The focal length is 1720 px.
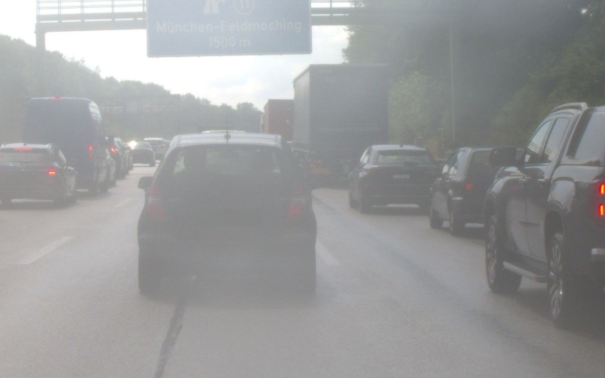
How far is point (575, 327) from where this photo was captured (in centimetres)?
1330

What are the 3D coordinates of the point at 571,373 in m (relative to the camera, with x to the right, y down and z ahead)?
(1.74, 1.18, 11.20)

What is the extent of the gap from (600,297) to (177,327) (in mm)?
3371

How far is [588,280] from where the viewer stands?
1319 cm

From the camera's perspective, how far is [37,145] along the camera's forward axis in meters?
37.5

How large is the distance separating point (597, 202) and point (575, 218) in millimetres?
470

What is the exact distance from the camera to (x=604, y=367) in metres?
11.8

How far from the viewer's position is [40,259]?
21452 mm

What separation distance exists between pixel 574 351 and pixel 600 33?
6443 centimetres

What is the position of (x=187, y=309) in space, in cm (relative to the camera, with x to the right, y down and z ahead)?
(-106, 111, 1584)

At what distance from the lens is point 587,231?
12772 mm

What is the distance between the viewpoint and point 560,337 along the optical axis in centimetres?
1337

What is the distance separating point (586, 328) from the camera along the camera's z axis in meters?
12.8

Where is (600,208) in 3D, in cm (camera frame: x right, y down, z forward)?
(221, 14, 1286)

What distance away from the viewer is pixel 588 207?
1288cm
